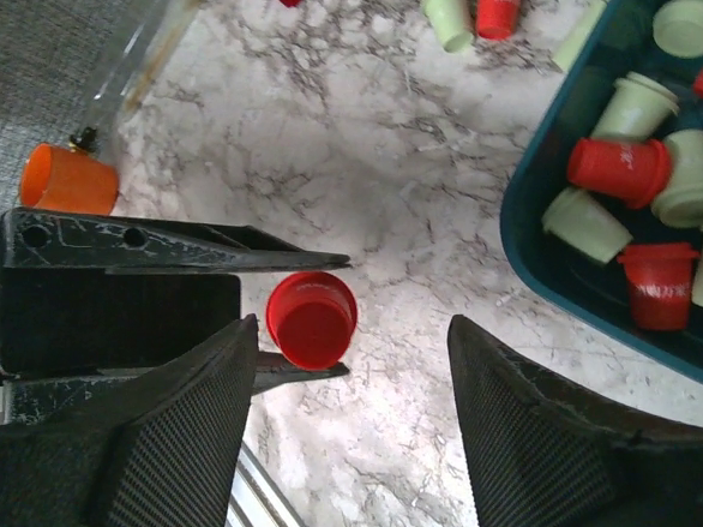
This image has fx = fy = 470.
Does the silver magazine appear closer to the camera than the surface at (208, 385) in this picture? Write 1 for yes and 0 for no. I'd need a view that shows the silver magazine, and this one doesn't.
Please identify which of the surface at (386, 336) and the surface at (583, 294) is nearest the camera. the surface at (583, 294)
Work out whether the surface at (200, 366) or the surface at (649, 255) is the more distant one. the surface at (649, 255)
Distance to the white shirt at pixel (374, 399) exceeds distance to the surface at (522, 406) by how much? I can't find the white shirt in this picture.
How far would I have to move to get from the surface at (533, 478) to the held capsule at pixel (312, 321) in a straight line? 0.095 metres
